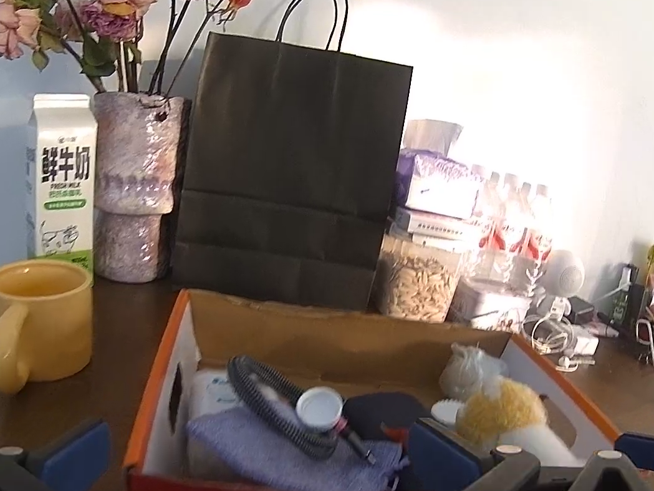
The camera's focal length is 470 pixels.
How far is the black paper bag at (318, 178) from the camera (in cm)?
56.6
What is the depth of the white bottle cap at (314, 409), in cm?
31.7
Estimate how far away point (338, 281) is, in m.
0.585
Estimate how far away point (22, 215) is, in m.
0.658
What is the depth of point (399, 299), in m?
0.593
